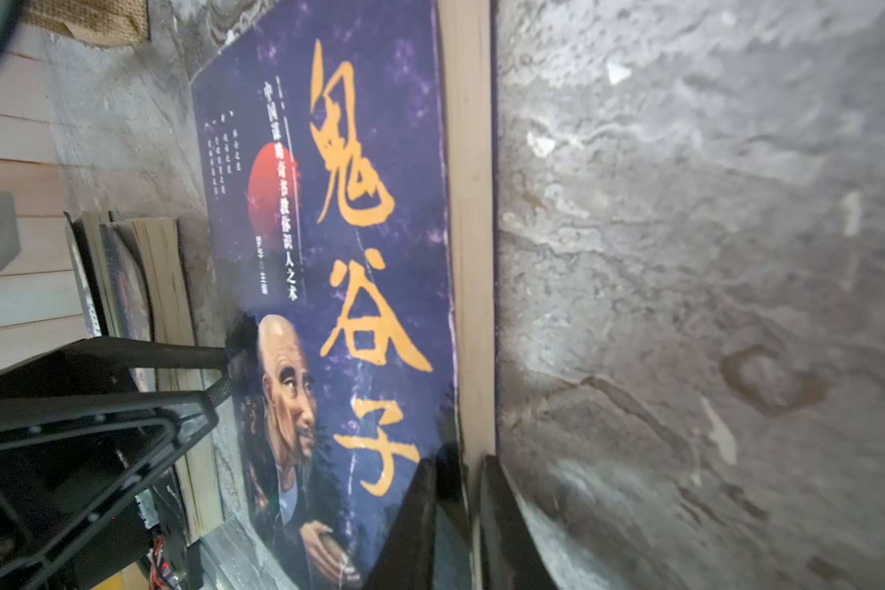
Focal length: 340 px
> How far apart are the fingertips and the cover located at 318,96? Answer in mm. Roughly is fine. Reply in plain English.
The fingertips are 118 millimetres from the cover located at 318,96.
